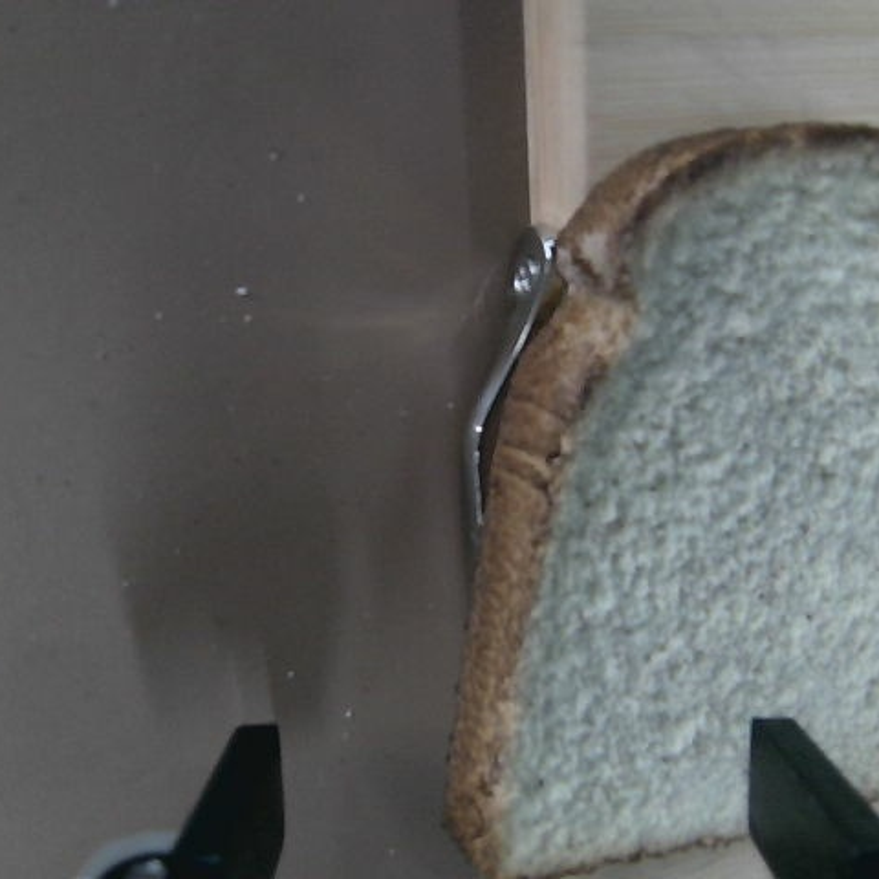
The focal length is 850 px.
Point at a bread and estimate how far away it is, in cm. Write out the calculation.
Pixel: (749, 456)
Edges: (695, 843), (799, 125)
Span in the image = sqrt((799 - 695)^2 + (843 - 125)^2) = 725 px
True span ≈ 13.1 cm
Distance = focal length * true span / span in the image = 850 * 13.1 / 725 = 15.4 cm
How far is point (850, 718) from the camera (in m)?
0.172
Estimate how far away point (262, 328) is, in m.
0.135
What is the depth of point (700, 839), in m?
0.164
